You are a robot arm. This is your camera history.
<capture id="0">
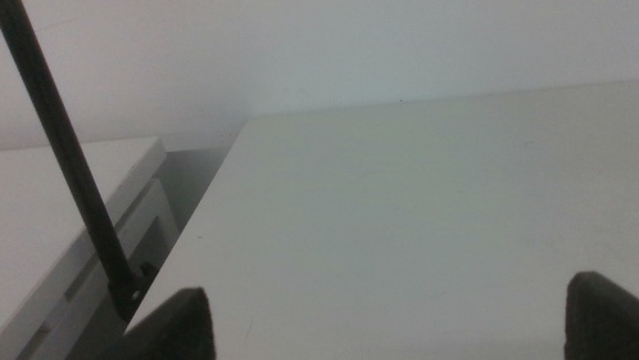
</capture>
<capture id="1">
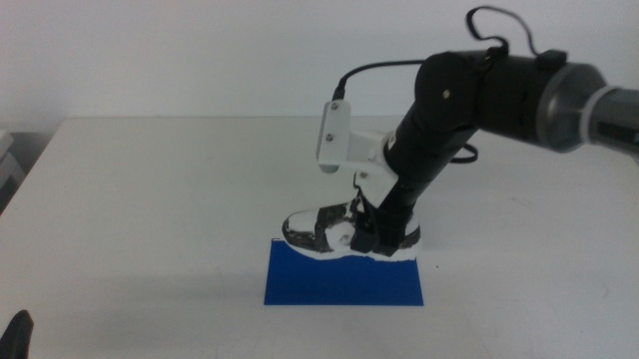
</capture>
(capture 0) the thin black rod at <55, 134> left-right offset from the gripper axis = 0.23 m to the left
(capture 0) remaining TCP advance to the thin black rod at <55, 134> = 0.31 m
